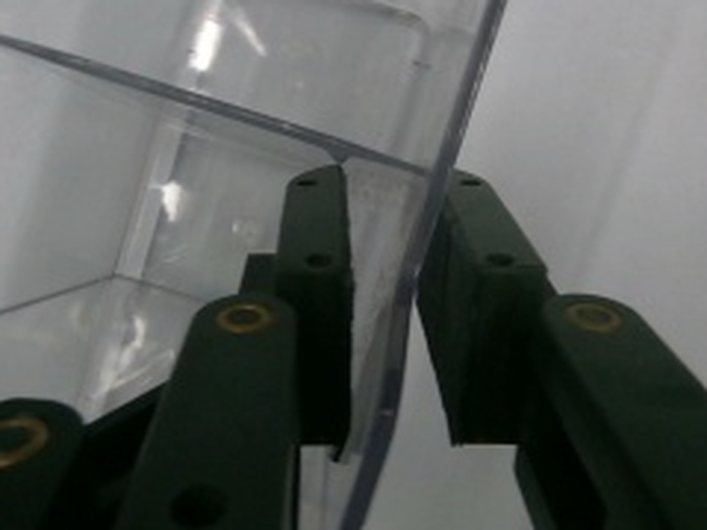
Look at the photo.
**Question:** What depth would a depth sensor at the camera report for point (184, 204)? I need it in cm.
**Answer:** Estimated at 17.2 cm.

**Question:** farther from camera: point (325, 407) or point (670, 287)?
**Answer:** I'd go with point (670, 287).

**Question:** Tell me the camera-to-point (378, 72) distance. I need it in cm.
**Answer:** Depth: 16.1 cm.

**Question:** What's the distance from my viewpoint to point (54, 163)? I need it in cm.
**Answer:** About 17.1 cm from the camera.

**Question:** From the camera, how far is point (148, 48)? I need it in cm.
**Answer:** Approximately 16.6 cm.

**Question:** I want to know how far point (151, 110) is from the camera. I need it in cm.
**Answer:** 16.7 cm or so.

